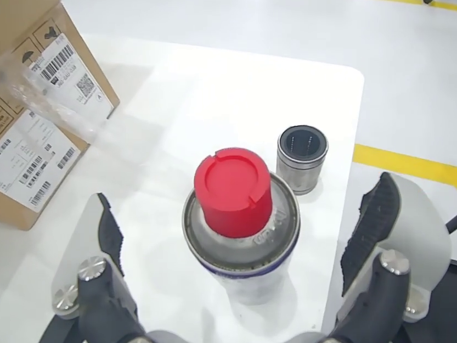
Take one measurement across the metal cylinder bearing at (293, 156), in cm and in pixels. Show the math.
Real span ≈ 5.0 cm
Opposite edges: (277, 151), (322, 166)
Span in the image = √((322 - 277)² + (166 - 151)²) = 47 px
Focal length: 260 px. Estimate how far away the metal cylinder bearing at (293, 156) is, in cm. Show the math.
Distance = focal length · real span / span in the image = 260 · 5.0 / 47 = 27.7 cm
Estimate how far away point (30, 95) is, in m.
0.29
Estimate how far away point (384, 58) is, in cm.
149.4
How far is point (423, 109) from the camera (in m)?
1.26
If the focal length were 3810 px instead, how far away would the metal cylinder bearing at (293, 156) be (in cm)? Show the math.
Distance = focal length · real span / span in the image = 3810 · 5.0 / 47 = 405.3 cm
